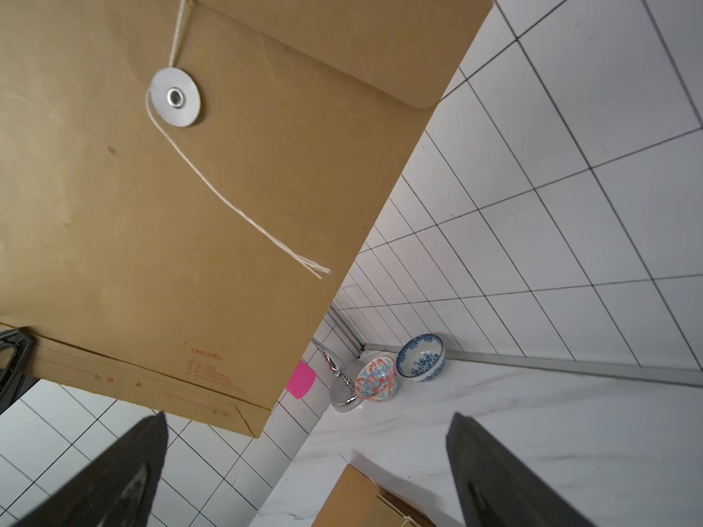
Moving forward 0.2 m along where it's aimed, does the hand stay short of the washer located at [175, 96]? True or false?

false

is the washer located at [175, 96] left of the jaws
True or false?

true

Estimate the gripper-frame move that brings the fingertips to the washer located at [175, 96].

0.071 m to the left, 0.092 m up, 0.113 m forward

